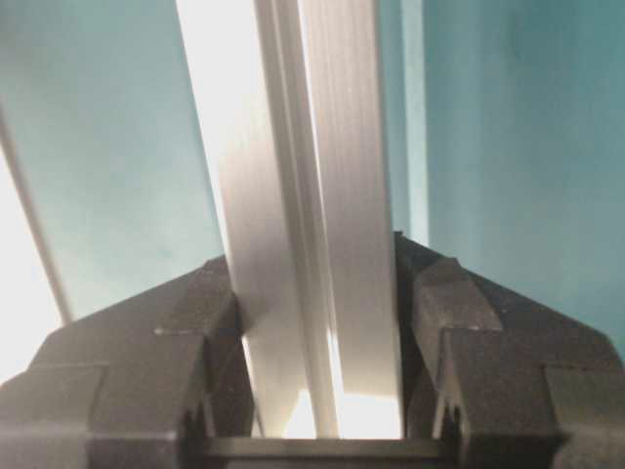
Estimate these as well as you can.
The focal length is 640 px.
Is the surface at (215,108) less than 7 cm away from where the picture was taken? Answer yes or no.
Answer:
no
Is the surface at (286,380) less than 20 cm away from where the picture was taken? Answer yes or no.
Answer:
yes
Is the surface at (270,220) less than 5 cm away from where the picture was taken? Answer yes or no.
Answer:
no
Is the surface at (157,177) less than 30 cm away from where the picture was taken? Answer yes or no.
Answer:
no
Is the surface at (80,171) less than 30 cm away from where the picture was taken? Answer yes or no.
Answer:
no
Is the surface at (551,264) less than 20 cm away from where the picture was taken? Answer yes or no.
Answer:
no
